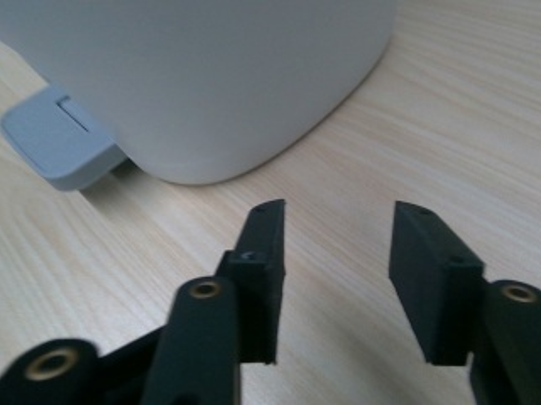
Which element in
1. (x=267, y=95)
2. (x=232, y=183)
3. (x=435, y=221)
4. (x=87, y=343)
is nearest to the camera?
(x=87, y=343)

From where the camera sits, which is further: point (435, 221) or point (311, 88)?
point (311, 88)

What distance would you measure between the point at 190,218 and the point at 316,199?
62mm

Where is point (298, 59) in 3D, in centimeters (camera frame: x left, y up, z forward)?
(-1.2, 6.0, 15.2)

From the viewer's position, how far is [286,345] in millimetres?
142

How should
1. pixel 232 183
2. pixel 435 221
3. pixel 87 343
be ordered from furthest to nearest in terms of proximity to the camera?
pixel 232 183, pixel 435 221, pixel 87 343

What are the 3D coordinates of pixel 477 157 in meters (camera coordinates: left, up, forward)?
(-0.097, 0.021, 0.164)

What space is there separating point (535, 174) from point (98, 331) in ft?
0.66

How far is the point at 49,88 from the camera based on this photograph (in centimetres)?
19.5

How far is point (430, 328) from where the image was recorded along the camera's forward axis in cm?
7.4

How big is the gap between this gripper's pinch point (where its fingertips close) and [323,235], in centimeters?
5.2

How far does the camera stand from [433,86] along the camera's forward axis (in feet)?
0.63

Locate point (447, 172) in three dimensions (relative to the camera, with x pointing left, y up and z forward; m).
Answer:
(-0.082, 0.014, 0.164)

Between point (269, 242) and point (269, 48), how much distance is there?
3.45 inches

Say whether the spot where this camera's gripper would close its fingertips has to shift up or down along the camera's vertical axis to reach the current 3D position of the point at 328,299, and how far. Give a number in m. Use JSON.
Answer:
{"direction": "down", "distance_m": 0.033}

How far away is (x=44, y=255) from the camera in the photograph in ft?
0.60

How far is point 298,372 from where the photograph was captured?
13.6cm

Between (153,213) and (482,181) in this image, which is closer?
(482,181)

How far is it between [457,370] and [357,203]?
0.08 m

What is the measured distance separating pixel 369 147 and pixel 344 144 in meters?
0.01

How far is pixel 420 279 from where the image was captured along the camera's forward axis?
0.08 meters

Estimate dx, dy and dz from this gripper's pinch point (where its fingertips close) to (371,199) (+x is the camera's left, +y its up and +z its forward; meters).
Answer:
(-0.028, 0.008, 0.054)

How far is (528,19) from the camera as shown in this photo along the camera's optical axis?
20.2cm

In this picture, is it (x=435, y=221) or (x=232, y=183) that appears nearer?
(x=435, y=221)

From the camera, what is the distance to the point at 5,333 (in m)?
0.17

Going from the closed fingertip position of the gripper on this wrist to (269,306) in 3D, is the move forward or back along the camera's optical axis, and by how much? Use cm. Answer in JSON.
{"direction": "back", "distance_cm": 3.6}

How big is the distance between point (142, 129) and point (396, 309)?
0.12 metres
